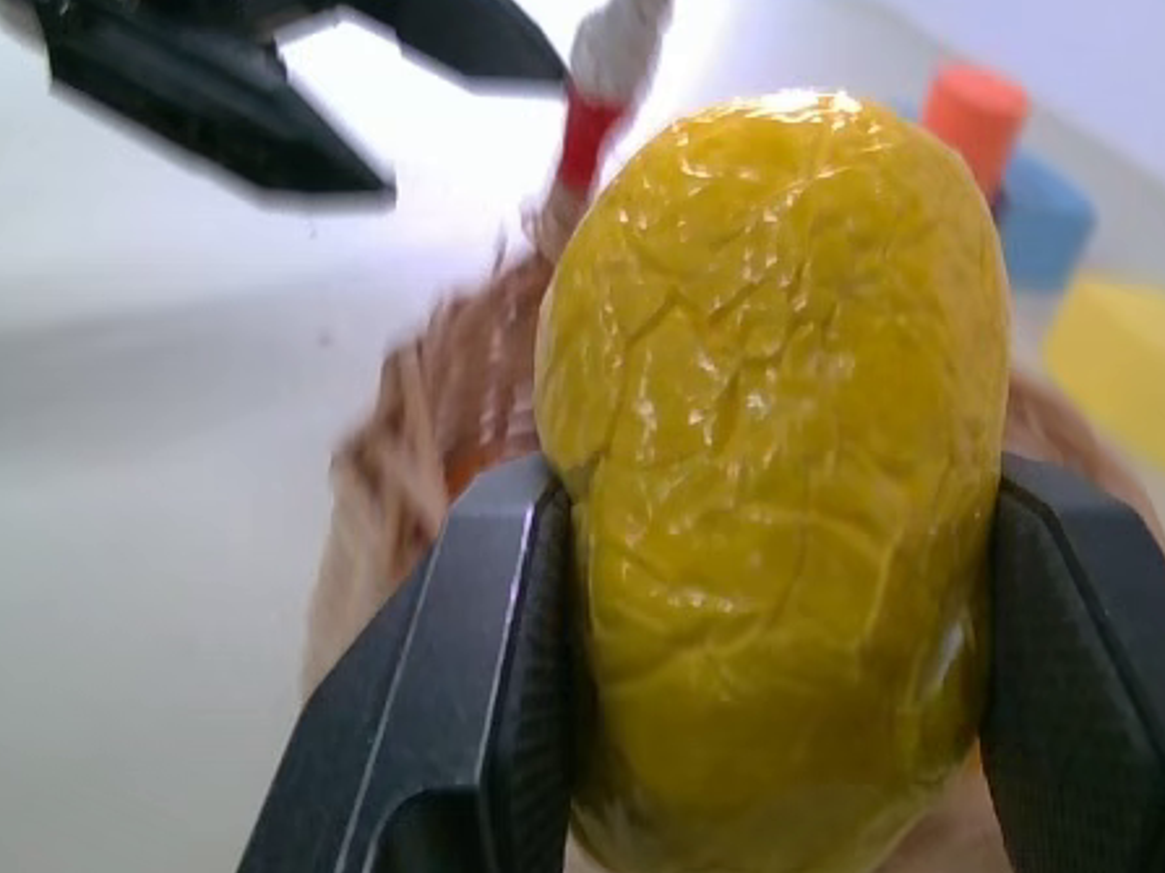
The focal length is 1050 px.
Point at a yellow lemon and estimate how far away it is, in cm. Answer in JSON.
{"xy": [777, 337], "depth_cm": 7.8}
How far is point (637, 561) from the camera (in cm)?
7.6
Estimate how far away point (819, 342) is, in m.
0.08
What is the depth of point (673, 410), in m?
0.08
